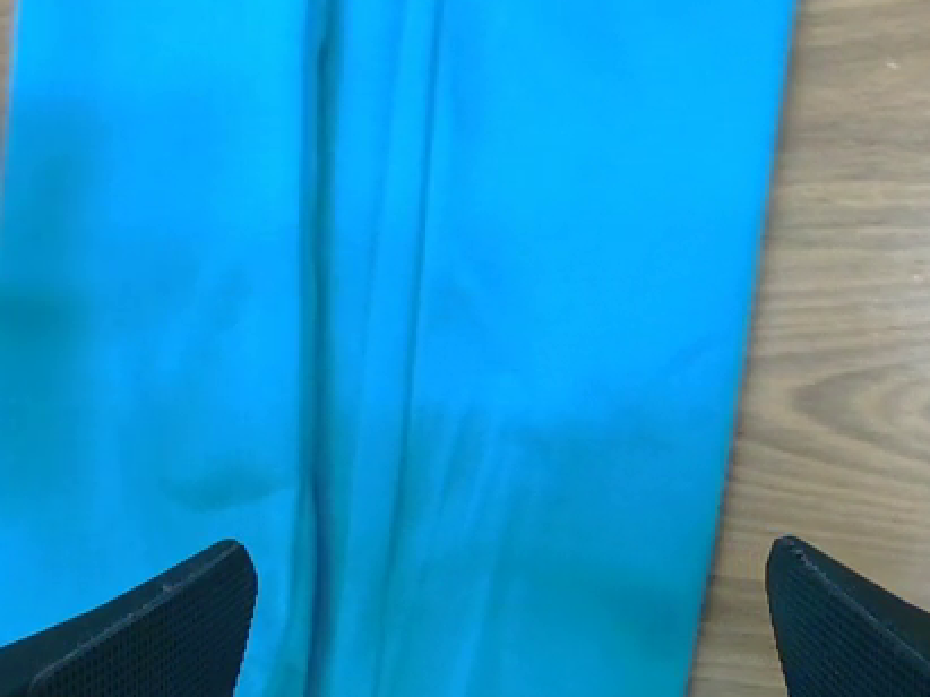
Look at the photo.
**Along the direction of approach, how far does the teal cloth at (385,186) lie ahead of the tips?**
roughly 122 millimetres

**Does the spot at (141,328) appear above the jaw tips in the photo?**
yes

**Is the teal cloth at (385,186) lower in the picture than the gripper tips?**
no

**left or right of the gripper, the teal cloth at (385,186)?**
left

